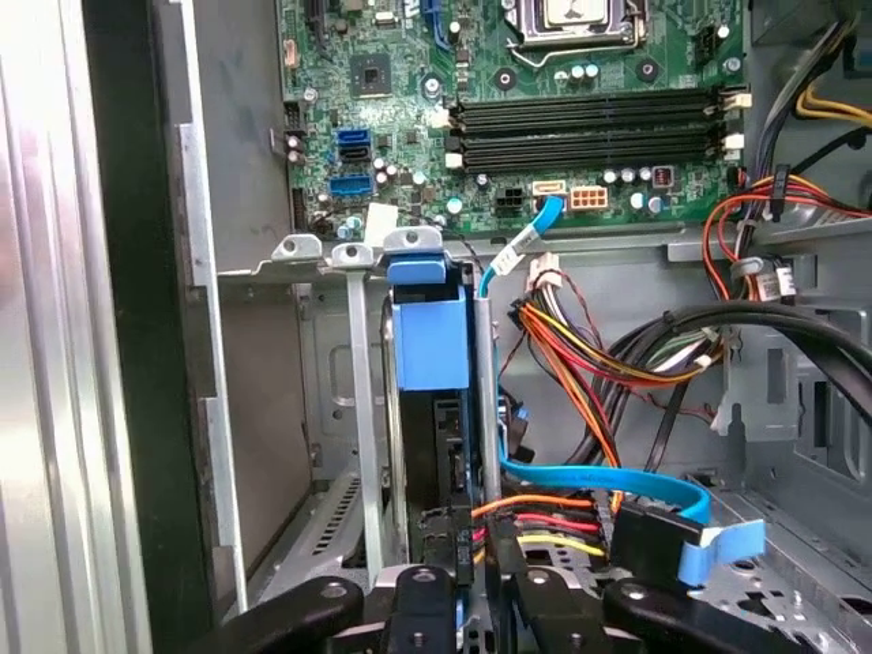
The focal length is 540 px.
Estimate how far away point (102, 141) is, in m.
0.144
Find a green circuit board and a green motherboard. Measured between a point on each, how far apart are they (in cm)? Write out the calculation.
Green circuit board: at (324, 71), depth ~ 29.4 cm
Green motherboard: at (425, 109), depth ~ 29.4 cm
Offset in the image plane ~ 6.0 cm
Depth offset = 29.4 - 29.4 = 0.0 cm
Straight-line distance = sqrt(offset in the image plane**2 + depth offset**2) = sqrt(6.0**2 + 0.0**2) = 6.0 cm
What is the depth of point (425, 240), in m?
0.157
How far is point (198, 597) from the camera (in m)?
0.154
